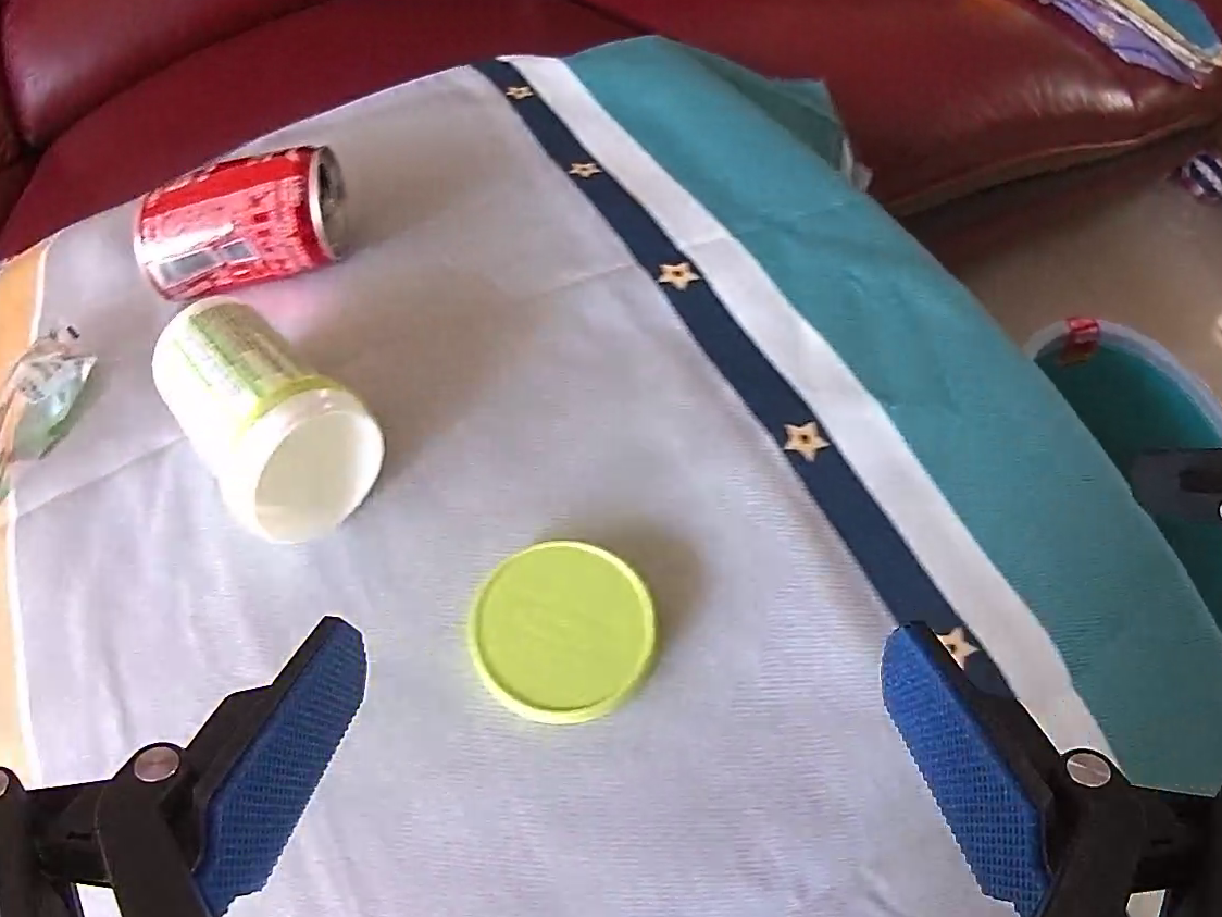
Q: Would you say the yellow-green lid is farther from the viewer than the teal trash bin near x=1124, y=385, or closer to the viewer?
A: Closer
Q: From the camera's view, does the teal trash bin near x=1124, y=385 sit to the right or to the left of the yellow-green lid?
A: Right
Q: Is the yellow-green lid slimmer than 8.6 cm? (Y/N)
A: Y
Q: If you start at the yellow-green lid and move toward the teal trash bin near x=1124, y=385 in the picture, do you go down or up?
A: Up
